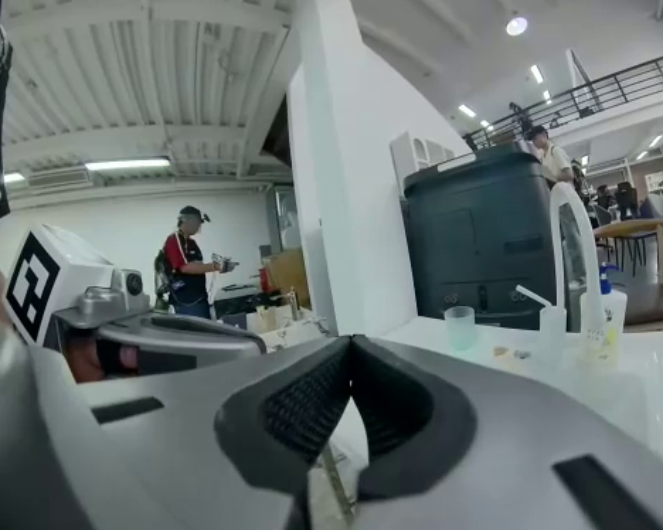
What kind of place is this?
It looks like a large indoor workspace with white walls and an upper level with a railing.

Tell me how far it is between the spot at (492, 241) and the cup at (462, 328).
Somewhere around 1.0 ft.

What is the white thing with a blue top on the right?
A pump bottle

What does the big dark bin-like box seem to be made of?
It seems to be made of plastic.

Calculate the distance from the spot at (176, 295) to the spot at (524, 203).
Roughly 6.9 ft.

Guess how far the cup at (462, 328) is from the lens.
I'd estimate 1.6 ft.

